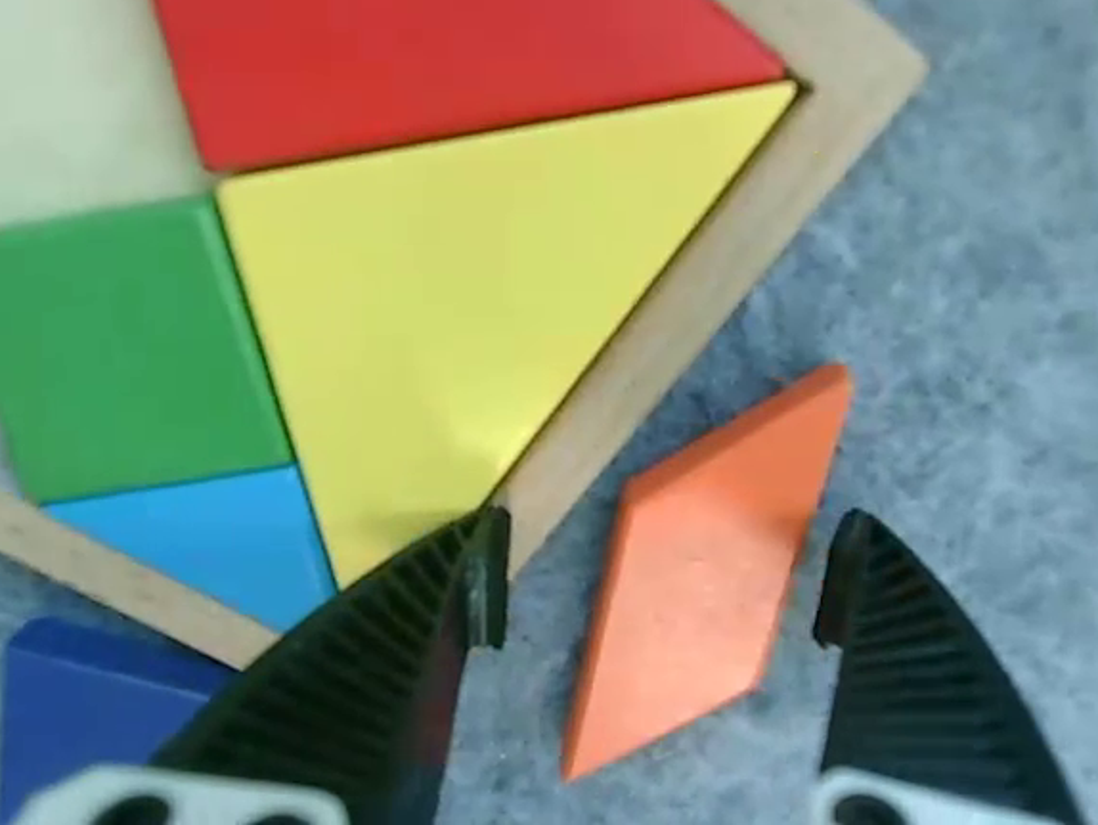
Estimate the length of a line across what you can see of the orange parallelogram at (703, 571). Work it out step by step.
Real size ≈ 2.6 cm
Opposite edges: (611, 542), (784, 598)
Size in pixels = sqrt((784 - 611)^2 + (598 - 542)^2) = 182 px
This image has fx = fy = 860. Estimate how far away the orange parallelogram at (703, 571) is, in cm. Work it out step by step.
Distance = focal length * real size / size in pixels = 860 * 2.6 / 182 = 12.3 cm
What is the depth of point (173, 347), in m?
0.107
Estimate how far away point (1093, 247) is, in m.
0.104
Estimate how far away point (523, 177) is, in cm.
9.9
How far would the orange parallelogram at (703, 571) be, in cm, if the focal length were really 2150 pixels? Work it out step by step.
Distance = focal length * real size / size in pixels = 2150 * 2.6 / 182 = 30.7 cm
